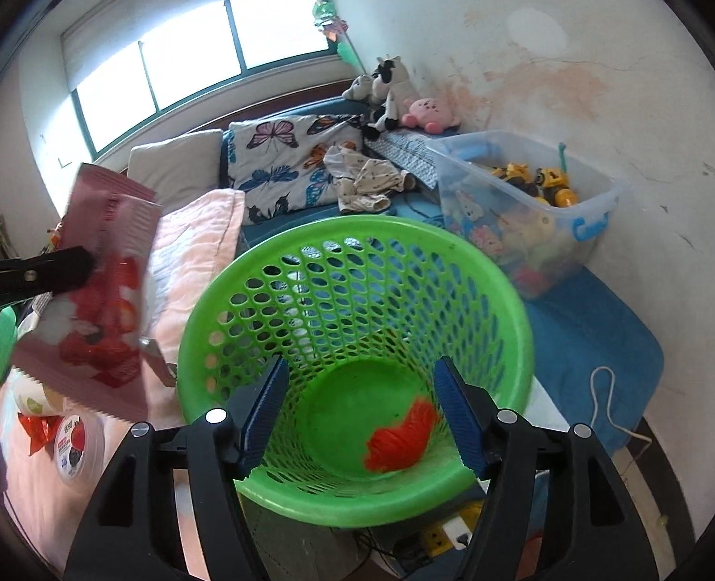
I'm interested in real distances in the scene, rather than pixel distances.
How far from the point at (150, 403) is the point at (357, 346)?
0.294 meters
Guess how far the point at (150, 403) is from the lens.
0.174 meters
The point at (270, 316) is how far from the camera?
0.296 meters
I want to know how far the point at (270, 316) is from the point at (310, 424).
0.186 meters
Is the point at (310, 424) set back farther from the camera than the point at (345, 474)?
yes
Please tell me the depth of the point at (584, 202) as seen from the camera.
0.353 meters
